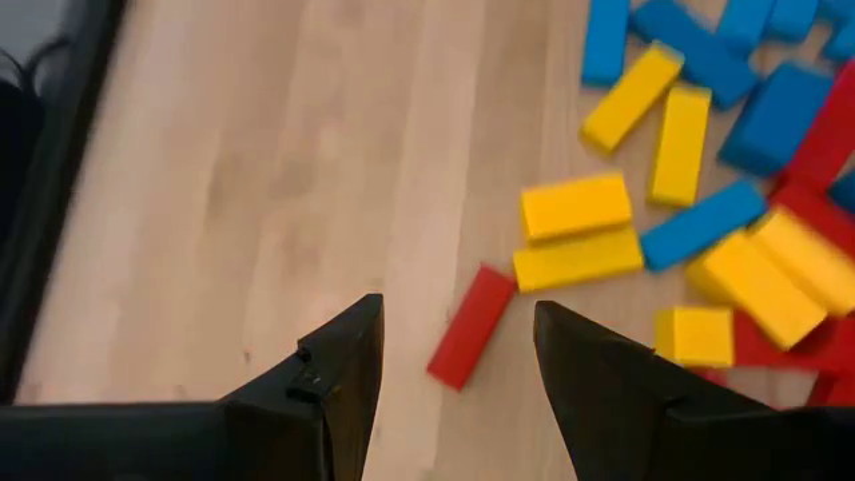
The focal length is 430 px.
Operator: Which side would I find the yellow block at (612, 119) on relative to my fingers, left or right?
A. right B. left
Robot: A
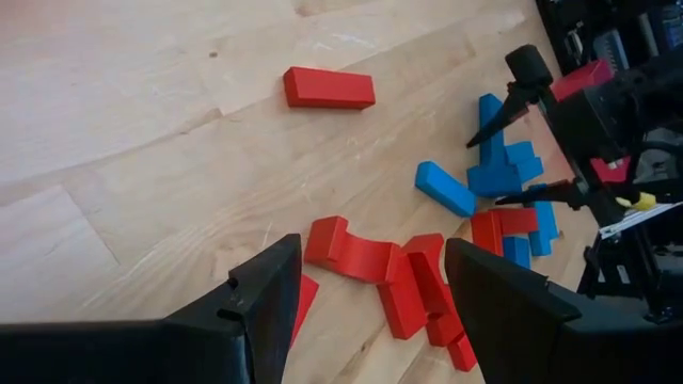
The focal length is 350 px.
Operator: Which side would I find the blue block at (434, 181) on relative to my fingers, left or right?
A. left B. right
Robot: B
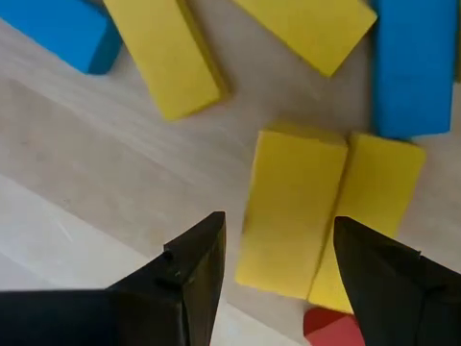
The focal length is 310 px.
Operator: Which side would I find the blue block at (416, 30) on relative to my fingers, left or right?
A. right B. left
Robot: A
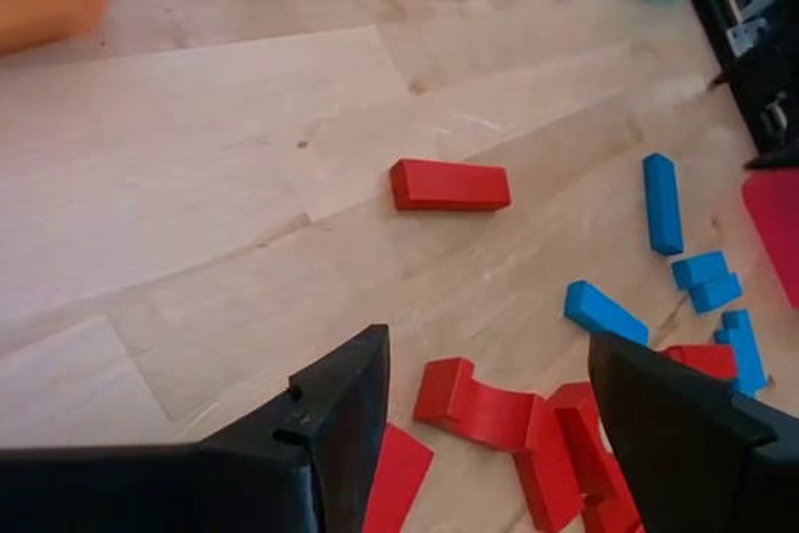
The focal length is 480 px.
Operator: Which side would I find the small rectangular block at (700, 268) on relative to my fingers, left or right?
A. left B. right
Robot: B
